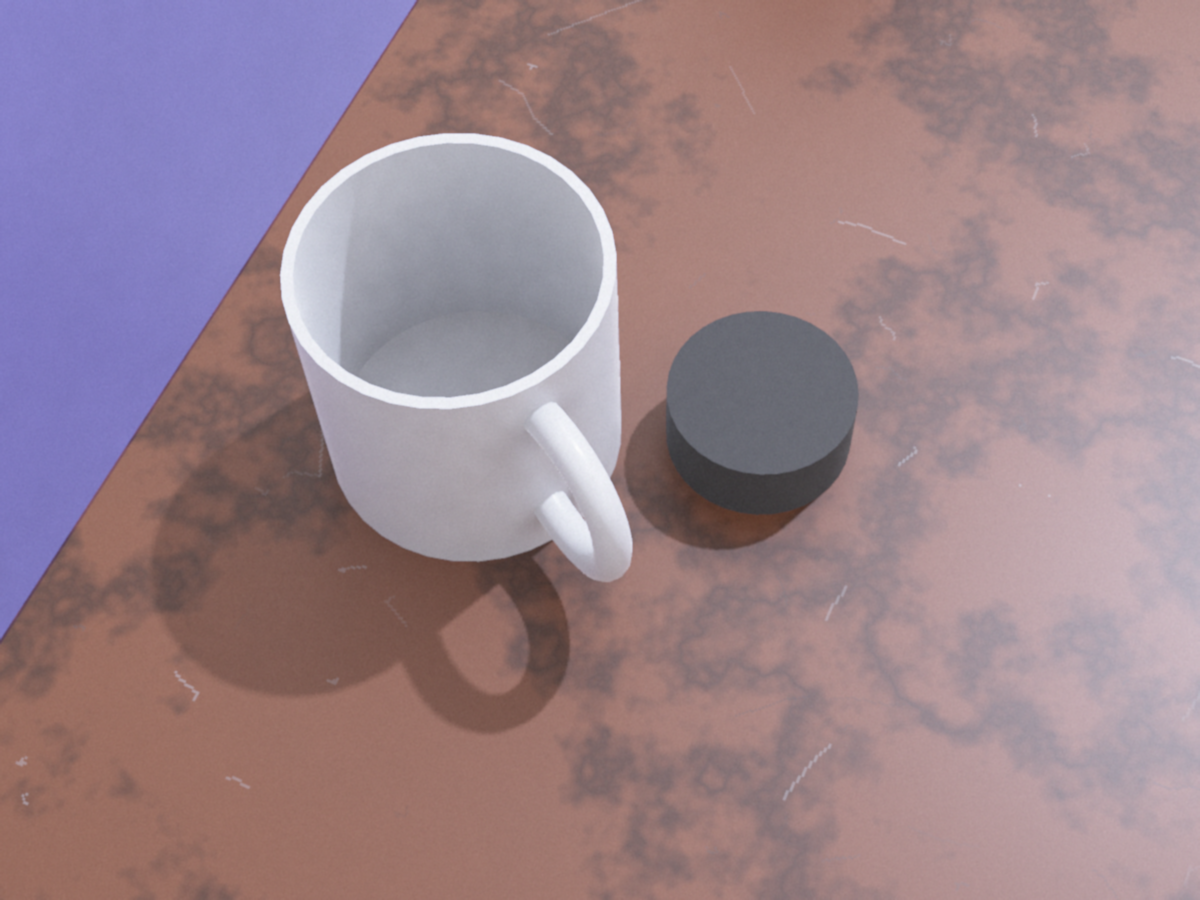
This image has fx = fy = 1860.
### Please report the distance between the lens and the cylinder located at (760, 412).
51.4 centimetres

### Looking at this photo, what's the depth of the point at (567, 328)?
54.6 centimetres

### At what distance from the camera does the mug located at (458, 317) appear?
55.6 centimetres

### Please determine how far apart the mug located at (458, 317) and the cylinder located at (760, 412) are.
10.1 centimetres

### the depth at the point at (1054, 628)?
50.6 centimetres

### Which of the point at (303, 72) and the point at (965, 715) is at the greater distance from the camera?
The point at (303, 72)

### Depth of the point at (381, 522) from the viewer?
51.7 centimetres

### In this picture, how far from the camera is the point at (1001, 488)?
52.7 centimetres

